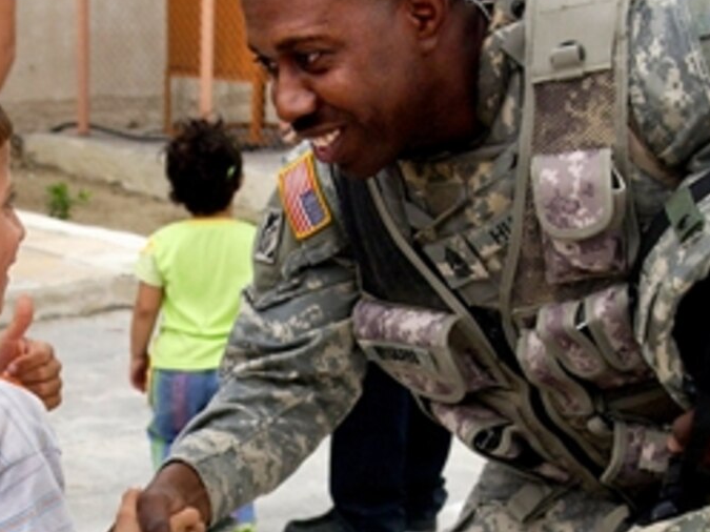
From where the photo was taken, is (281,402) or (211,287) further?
(211,287)

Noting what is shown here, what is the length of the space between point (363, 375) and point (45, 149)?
7.83 meters

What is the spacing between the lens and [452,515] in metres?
4.27

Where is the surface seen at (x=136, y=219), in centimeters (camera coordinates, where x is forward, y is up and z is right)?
(859, 27, -128)

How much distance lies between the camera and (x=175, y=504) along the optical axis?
201 centimetres

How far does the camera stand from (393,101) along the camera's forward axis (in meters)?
1.94

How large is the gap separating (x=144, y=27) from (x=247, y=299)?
865 cm

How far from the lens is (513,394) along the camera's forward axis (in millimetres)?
2149

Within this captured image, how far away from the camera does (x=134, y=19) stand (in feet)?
34.8

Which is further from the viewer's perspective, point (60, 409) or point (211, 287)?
point (60, 409)

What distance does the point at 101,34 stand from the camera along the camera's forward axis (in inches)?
413

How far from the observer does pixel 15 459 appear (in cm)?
156

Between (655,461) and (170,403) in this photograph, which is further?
(170,403)

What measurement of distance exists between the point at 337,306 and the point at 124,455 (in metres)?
2.46

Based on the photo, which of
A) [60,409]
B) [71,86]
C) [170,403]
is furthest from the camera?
[71,86]

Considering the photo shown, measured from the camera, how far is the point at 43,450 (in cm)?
160

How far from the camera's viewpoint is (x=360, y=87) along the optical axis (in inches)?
75.4

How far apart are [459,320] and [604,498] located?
36 centimetres

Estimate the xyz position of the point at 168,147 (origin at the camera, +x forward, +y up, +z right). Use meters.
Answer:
(3.81, 0.31, -0.48)

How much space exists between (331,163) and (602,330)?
0.42 meters

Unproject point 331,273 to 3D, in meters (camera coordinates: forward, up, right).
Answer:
(2.23, -0.01, -0.04)

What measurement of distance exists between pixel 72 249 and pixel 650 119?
5138mm

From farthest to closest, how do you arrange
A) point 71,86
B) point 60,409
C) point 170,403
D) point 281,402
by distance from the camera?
point 71,86
point 60,409
point 170,403
point 281,402
